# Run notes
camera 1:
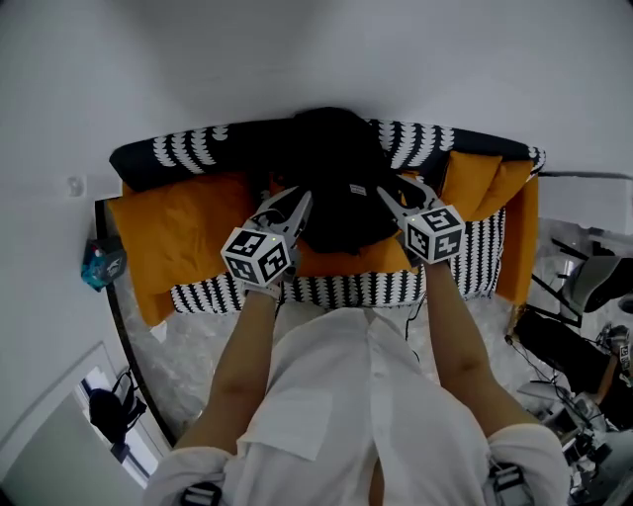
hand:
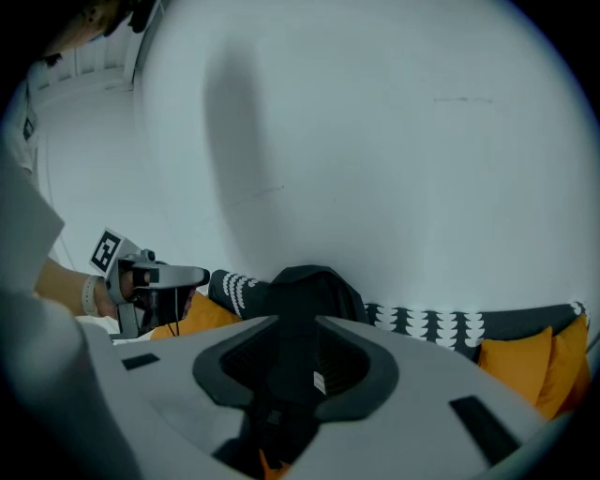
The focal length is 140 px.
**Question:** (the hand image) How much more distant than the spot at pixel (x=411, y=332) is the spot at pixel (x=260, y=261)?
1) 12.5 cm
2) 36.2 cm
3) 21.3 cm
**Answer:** 3) 21.3 cm

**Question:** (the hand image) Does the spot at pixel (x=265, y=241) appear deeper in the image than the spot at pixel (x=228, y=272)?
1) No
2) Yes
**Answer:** 1) No

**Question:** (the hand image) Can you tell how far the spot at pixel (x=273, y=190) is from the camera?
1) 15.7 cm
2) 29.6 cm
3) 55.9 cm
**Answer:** 2) 29.6 cm

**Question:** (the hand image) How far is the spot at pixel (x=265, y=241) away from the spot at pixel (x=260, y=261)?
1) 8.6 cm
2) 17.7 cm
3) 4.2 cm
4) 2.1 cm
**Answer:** 1) 8.6 cm

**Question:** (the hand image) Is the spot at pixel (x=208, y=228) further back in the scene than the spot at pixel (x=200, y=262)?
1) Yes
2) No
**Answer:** 2) No

